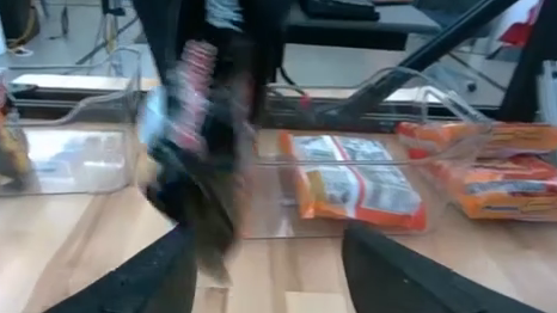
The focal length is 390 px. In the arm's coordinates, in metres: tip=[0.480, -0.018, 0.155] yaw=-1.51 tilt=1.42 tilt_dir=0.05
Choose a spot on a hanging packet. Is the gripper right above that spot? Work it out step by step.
Hanging packet: at (191, 132)
Going straight down, the gripper lands: below the picture
Offset right in the picture ≈ -0.026 m
Offset up in the picture ≈ 0.036 m
Picture right, in the arm's axes = (cos(yaw), sin(yaw)) = (cos(-1.51), sin(-1.51)) = (0.061, -0.998)
Picture up, in the arm's axes = (-sin(yaw), cos(yaw)) = (0.998, 0.061)
Move = offset right × picture right + offset up × picture up = -0.026 × (0.061, -0.998) + 0.036 × (0.998, 0.061) = (0.034, 0.028) m
New position = tip + move = (0.480, -0.018) + (0.034, 0.028) = (0.514, 0.010) m
Length of the move = √(0.034² + 0.028²) = 0.044 m
Lined up (within 0.02 m)? 0.044 ≥ 0.02, so no
